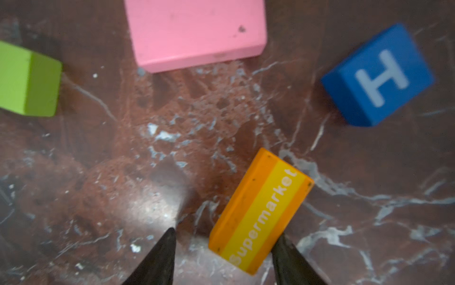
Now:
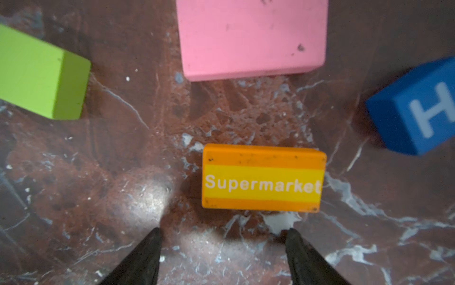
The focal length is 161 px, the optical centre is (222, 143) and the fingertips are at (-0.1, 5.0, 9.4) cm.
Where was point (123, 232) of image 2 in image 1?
[99, 223]
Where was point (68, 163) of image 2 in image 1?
[47, 159]
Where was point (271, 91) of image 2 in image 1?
[228, 76]
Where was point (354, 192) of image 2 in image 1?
[322, 171]
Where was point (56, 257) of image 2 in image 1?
[39, 251]
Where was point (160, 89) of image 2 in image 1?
[124, 83]
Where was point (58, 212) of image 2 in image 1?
[39, 207]
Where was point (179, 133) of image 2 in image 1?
[145, 123]
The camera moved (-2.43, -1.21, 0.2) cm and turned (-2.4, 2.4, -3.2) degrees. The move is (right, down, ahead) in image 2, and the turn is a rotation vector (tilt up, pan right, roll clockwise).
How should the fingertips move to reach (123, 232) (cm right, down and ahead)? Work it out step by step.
Same point in image 1: (99, 223)
Lens distortion: small
With the camera's turn undone = (99, 223) rotated by (2.4, -2.4, 3.2) degrees = (86, 210)
Parallax in x = 86 − 123 = -37 px
Pixels from centre = 86 − 222 = -136 px
Depth = (focal length × move right − pixels from centre × move ahead) / parallax = (161 × (-2.43) − (-136) × 0.2) / (-37) = (-391.23 − (-27.2)) / (-37) = -364.03 / (-37) = 9.8 cm
Right of the camera ≈ -6.0 cm
Down from the camera ≈ 5.1 cm
From the fingertips = (right, down, depth) − fingertips = (-6.0, 5.1, 9.8) − (-0.1, 5.0, 9.4) = (-5.9, 0.1, 0.4) cm
Between the fingers? no
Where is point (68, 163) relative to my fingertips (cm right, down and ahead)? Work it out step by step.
Same point in image 1: (47, 159)
Lens distortion: small
With the camera's turn undone = (47, 159) rotated by (2.4, -2.4, 3.2) degrees = (32, 142)
Parallax in x = 32 − 68 = -36 px
Pixels from centre = 32 − 222 = -190 px
Depth = (focal length × move right − pixels from centre × move ahead) / parallax = (161 × (-2.43) − (-190) × 0.2) / (-36) = (-391.23 − (-38)) / (-36) = -353.23 / (-36) = 9.8 cm
Right of the camera = (x − centre x) × depth / focal length = (68 − 222) × 9.8 / 161 = -9.4 cm
Down from the camera = (y − centre y) × depth / focal length = (163 − 143) × 9.8 / 161 = 1.2 cm
From the fingertips = (right, down, depth) − fingertips = (-9.4, 1.2, 9.8) − (-0.1, 5.0, 9.4) = (-9.3, -3.8, 0.4) cm
Between the fingers? no
